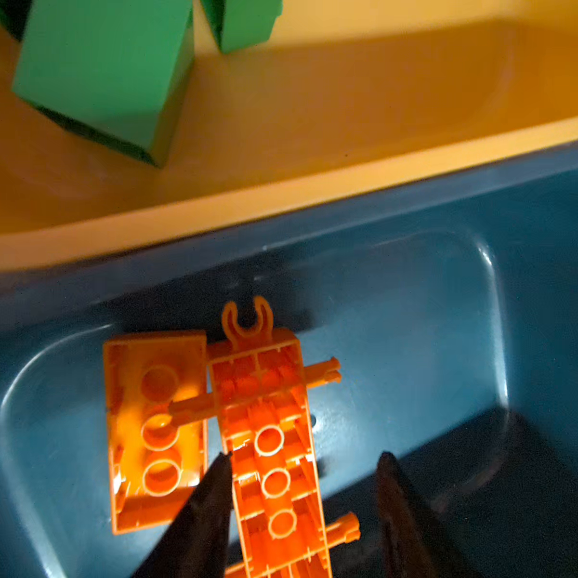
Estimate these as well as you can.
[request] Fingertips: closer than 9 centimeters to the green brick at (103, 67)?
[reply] no
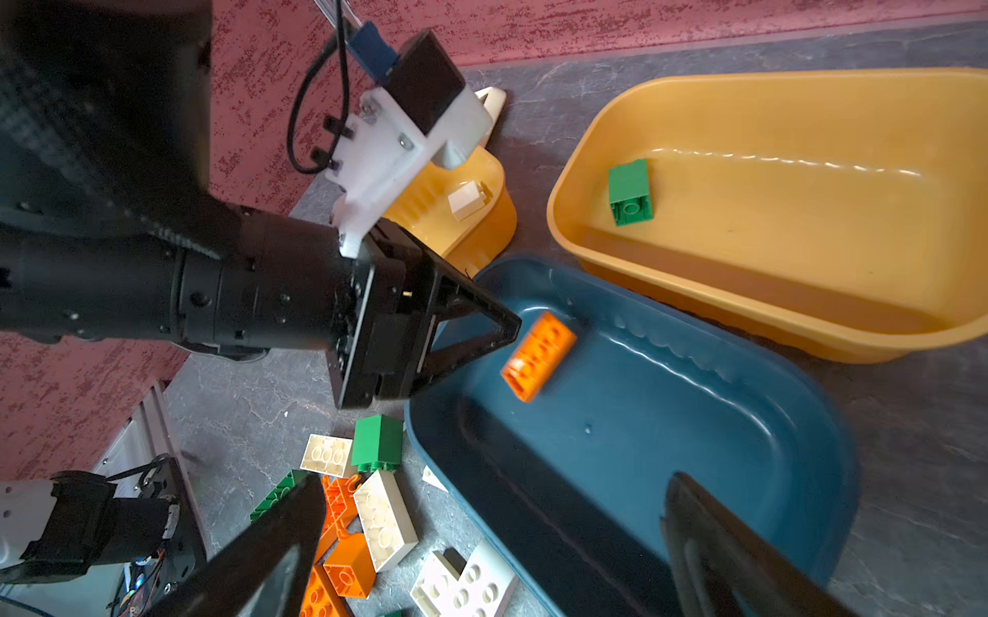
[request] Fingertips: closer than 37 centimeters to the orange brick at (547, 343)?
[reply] yes
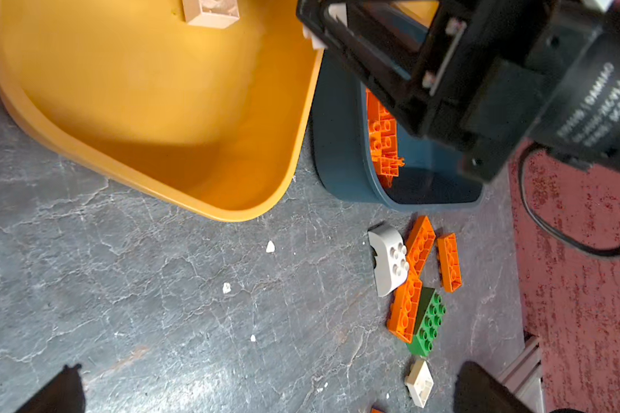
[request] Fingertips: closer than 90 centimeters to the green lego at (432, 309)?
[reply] yes
